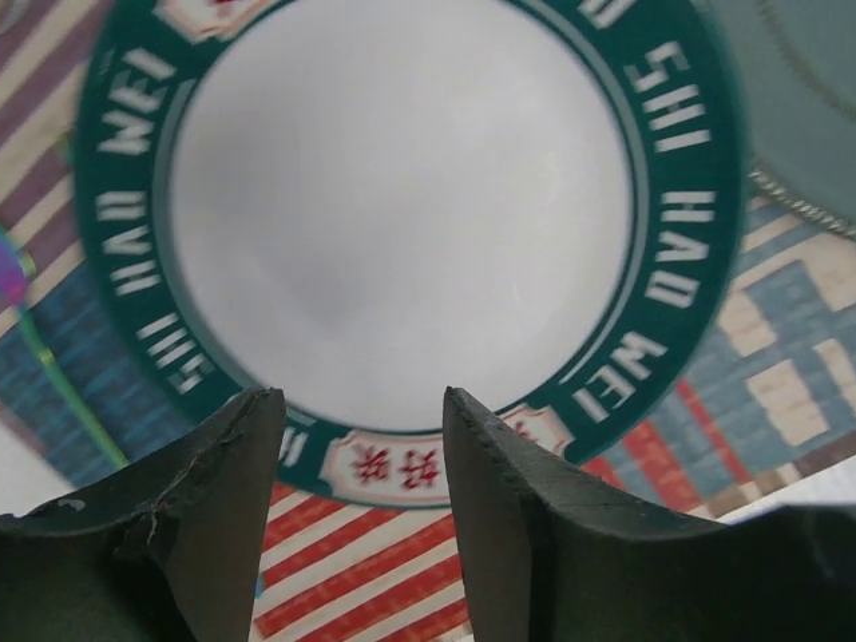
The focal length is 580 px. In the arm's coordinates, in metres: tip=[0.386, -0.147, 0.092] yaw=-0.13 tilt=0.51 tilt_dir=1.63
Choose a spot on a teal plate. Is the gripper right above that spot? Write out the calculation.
Teal plate: pixel (825, 52)
Going straight down, the gripper lands at: (377, 319)
Error right in the image ≈ 0.123 m
Error up in the image ≈ 0.085 m
Image right, in the arm's axes = (cos(yaw), sin(yaw)) = (cos(-0.13), sin(-0.13)) = (0.992, -0.130)
Image up, in the arm's axes = (-sin(yaw), cos(yaw)) = (0.130, 0.992)
Move = error right * image right + error up * image up = 0.123 * (0.992, -0.130) + 0.085 * (0.130, 0.992) = (0.133, 0.068) m
Goal = tip + move = (0.386, -0.147) + (0.133, 0.068) = (0.519, -0.079) m
Distance to move = sqrt(0.133^2 + 0.068^2) = 0.149 m
Lined up (within 0.02 m)? 0.149 >= 0.02, so no
